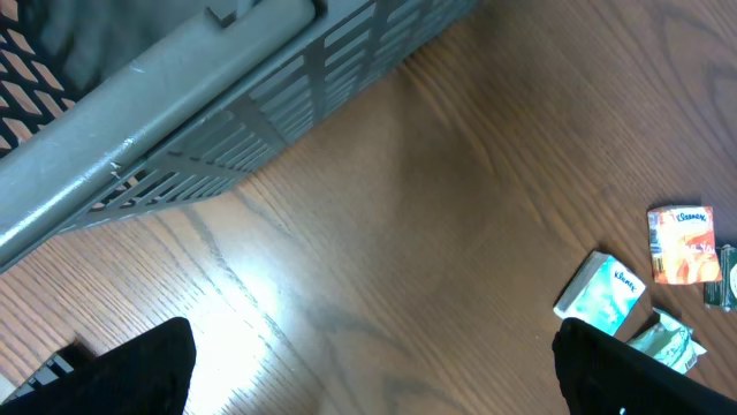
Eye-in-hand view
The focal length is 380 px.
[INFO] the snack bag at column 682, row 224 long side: 8 cm.
